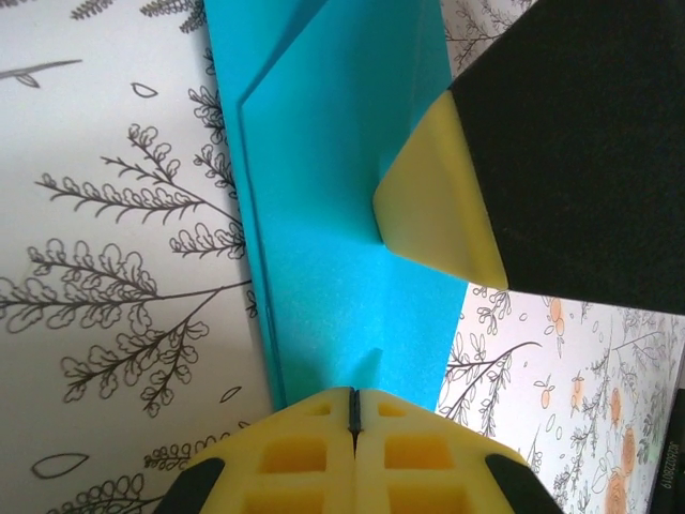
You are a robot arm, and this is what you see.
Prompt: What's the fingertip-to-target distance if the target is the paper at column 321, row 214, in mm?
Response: 46

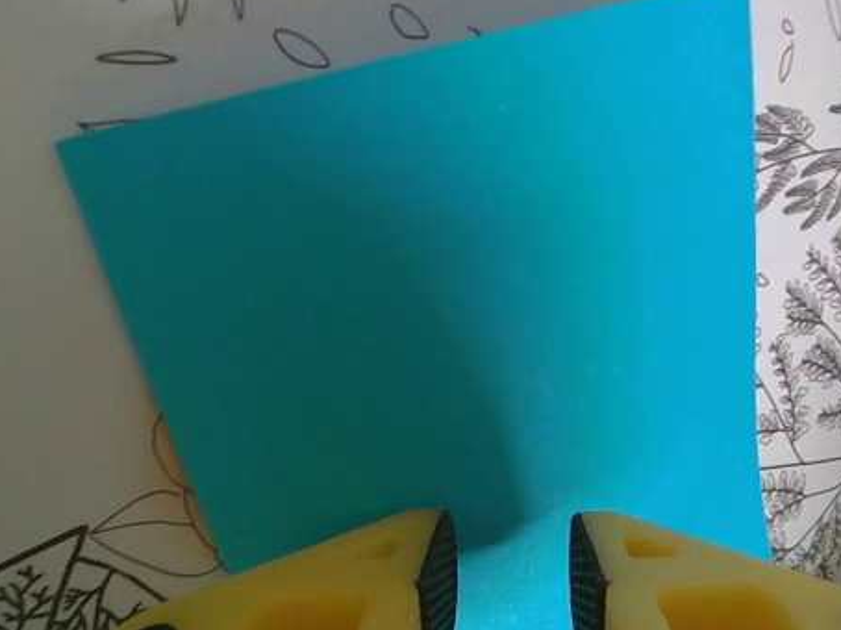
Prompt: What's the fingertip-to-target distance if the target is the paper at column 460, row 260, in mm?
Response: 39

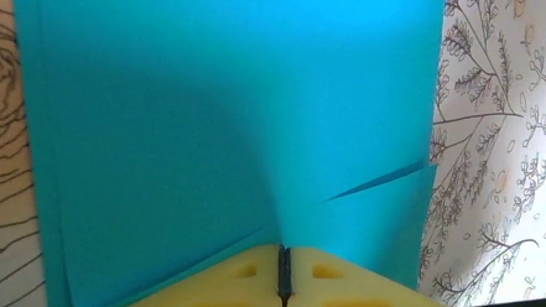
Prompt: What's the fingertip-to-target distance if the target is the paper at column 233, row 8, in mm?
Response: 51

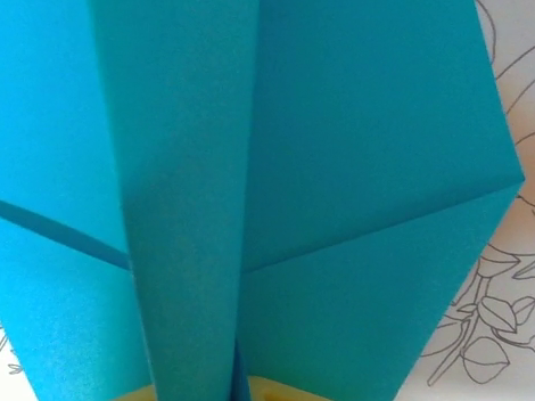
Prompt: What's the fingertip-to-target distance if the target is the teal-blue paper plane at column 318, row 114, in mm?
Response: 60

